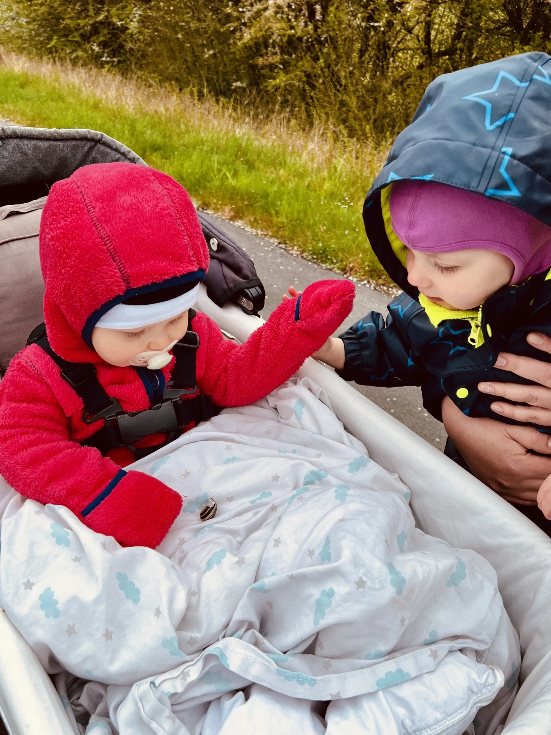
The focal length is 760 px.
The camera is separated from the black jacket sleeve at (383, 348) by ninety-six centimetres.
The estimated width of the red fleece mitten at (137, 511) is eight centimetres.
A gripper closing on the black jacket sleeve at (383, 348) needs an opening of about twelve centimetres.
